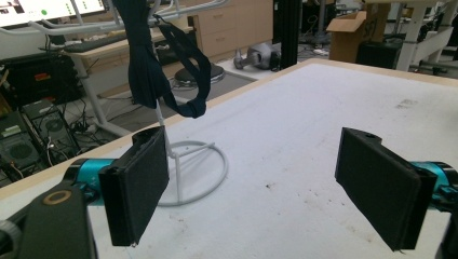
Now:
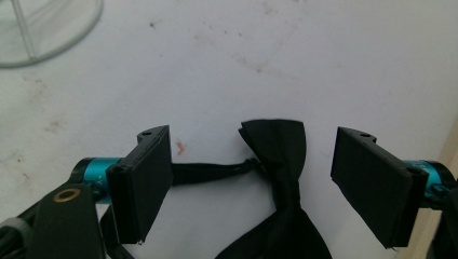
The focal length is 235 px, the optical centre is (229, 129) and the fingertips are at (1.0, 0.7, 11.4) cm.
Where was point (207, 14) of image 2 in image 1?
[312, 183]
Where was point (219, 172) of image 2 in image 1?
out of view
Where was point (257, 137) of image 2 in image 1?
out of view
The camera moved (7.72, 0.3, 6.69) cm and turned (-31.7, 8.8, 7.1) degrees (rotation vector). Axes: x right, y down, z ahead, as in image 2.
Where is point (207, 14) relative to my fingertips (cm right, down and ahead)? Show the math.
Same point in image 1: (312, 183)
Lens distortion: small
Corrected for the turn = (312, 183) rotated by (31.7, -8.8, -7.1) degrees = (273, 41)
Parallax in x = 273 - 207 = 66 px
Pixels from centre = 273 - 229 = 44 px
Depth = (focal length × move right - pixels from centre × move ahead) / parallax = (235 × 7.72 - 44 × 6.69) / 66 = (1814.2 - 294.36) / 66 = 1519.84 / 66 = 23.0 cm
Right of the camera = (x - centre x) × depth / focal length = (207 - 229) × 23.0 / 235 = -2.2 cm
Down from the camera = (y - centre y) × depth / focal length = (14 - 129) × 23.0 / 235 = -11.3 cm
Offset = (right, down, depth) - fingertips = (-2.2, -11.3, 23.0) - (1.0, 0.7, 11.4) = (-3.2, -12.0, 11.6) cm
Would closing now pinch that exact spot? no
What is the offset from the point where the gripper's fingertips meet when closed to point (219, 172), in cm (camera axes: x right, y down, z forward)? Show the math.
Same point in image 1: out of view, so can't triangulate
Depth by eye ≈ 15.6 cm
Right of the camera = (x - centre x) × depth / focal length = (219 - 229) × 15.6 / 235 = -0.7 cm
Down from the camera = (y - centre y) × depth / focal length = (172 - 129) × 15.6 / 235 = 2.9 cm
Offset = (right, down, depth) - fingertips = (-0.7, 2.9, 15.6) - (1.0, 0.7, 11.4) = (-1.7, 2.2, 4.2) cm
Would closing now pinch that exact spot? no
